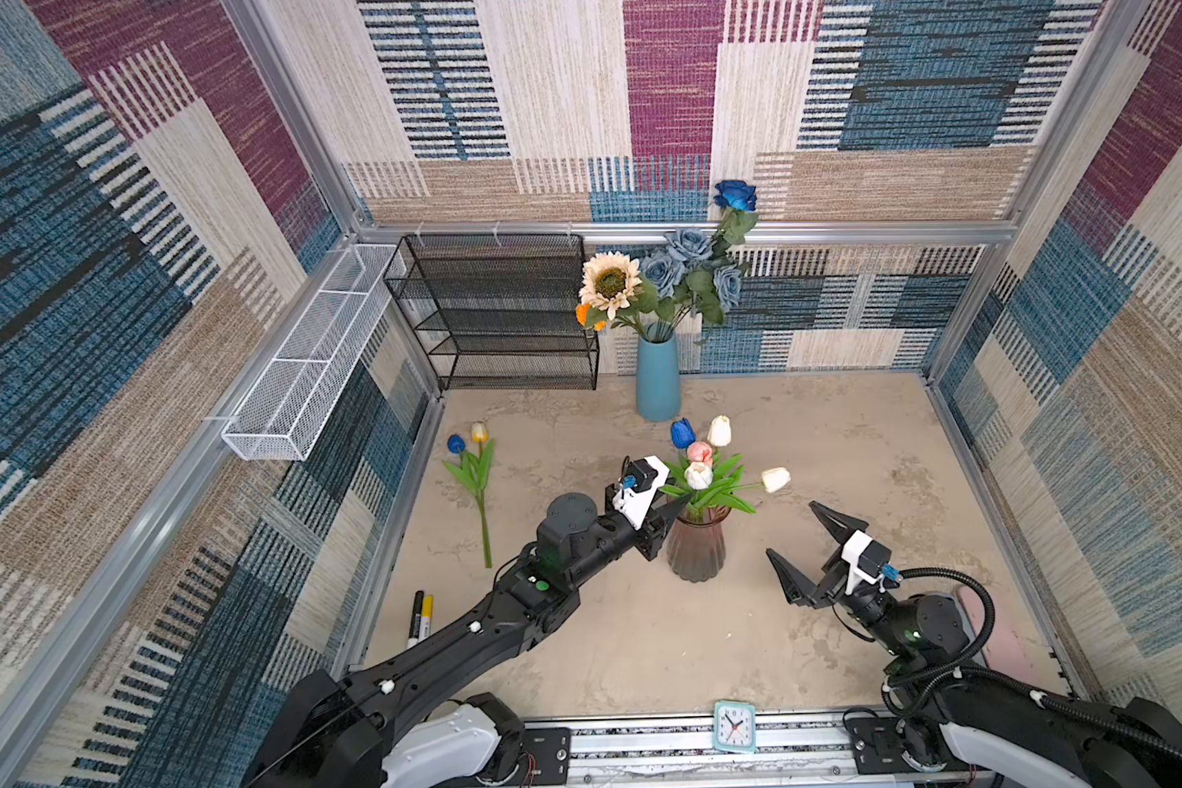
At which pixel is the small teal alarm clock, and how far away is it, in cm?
(734, 723), 75.6 cm
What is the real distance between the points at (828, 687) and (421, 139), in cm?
108.6
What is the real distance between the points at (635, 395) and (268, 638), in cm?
73.9
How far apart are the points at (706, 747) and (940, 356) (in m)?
0.992
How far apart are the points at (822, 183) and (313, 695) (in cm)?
100.5
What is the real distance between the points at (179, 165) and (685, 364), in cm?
91.2
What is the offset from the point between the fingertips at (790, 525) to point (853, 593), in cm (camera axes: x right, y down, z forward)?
6.9, 7.7, -5.1
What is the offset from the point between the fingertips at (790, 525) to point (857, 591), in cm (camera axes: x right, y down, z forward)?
7.4, 7.5, -5.2
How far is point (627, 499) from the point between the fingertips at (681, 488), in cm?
13.4
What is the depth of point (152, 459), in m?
0.573
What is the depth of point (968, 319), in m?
1.145
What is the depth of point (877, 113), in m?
0.842
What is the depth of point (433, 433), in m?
1.151
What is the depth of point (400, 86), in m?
0.786
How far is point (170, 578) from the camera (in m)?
0.594
